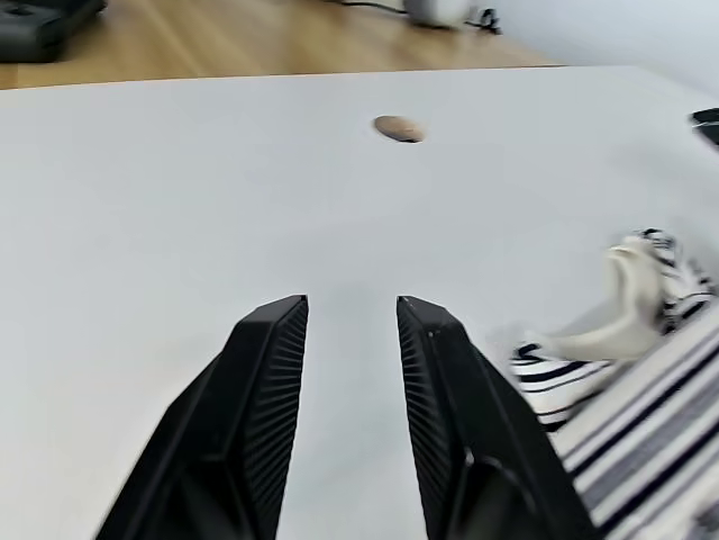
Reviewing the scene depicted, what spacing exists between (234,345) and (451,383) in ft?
0.14

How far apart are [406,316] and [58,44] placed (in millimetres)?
392

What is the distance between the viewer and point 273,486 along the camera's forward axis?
6.7cm

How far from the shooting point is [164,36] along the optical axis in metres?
0.36

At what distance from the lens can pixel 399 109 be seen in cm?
32.7

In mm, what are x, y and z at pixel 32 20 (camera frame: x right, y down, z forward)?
(-258, -210, 253)

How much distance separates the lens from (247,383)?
0.06m

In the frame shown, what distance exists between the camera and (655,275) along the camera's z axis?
217mm

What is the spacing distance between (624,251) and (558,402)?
144mm

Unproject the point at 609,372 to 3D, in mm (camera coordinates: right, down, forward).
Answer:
(117, 39, 161)

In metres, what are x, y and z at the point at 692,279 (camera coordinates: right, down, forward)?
(0.216, -0.007, 0.221)

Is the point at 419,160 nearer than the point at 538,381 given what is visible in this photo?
No

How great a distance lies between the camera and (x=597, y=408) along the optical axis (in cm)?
14.7

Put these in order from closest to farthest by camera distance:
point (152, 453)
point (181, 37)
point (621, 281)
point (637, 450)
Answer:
point (152, 453)
point (637, 450)
point (621, 281)
point (181, 37)

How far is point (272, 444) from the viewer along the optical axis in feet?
0.21

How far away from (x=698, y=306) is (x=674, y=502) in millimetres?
135

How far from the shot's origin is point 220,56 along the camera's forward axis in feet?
1.15

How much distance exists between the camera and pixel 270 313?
0.261 feet

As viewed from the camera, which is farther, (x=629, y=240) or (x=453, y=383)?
(x=629, y=240)

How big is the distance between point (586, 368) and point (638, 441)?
34mm

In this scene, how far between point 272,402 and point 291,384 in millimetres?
14

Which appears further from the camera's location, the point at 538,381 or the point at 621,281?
the point at 621,281

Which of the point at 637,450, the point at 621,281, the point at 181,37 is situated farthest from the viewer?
the point at 181,37
